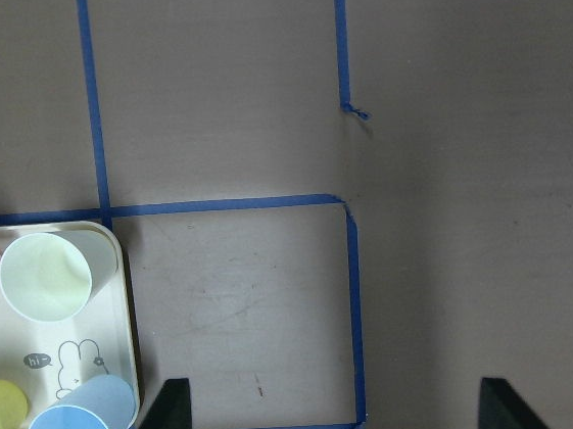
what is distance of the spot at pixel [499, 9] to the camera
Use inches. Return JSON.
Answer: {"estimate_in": 17.1}
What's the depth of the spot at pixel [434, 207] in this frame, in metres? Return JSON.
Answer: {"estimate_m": 0.457}
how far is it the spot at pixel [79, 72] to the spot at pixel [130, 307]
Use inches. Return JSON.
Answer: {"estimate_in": 9.2}
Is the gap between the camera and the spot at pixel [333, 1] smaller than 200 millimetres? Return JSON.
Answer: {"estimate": false}
